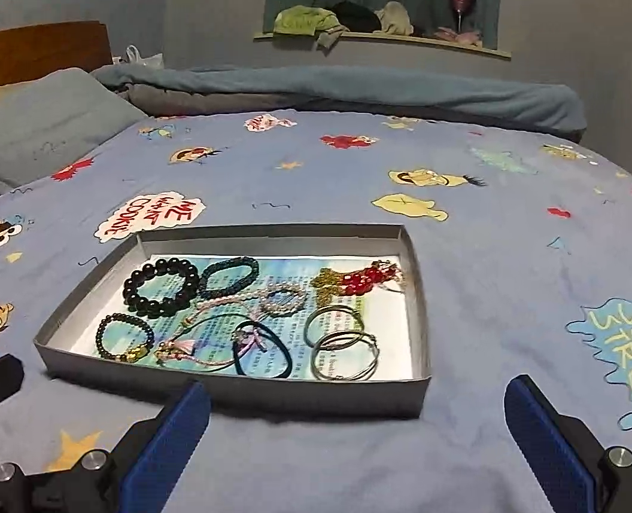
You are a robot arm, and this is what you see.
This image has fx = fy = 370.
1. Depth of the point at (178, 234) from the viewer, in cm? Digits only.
37.7
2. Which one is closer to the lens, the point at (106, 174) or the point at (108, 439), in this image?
point at (108, 439)
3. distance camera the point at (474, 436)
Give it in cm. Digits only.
17.0
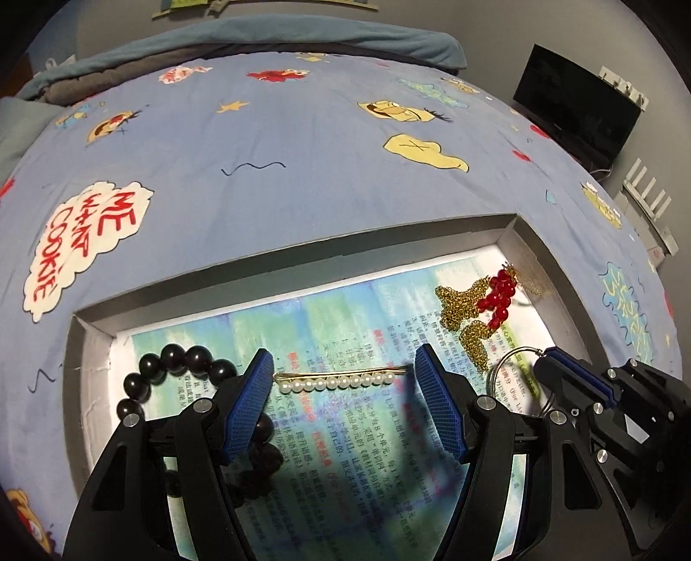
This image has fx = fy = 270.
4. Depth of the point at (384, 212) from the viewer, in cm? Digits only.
19.1
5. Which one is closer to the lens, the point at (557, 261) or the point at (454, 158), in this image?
point at (557, 261)
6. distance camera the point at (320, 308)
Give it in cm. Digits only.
14.1
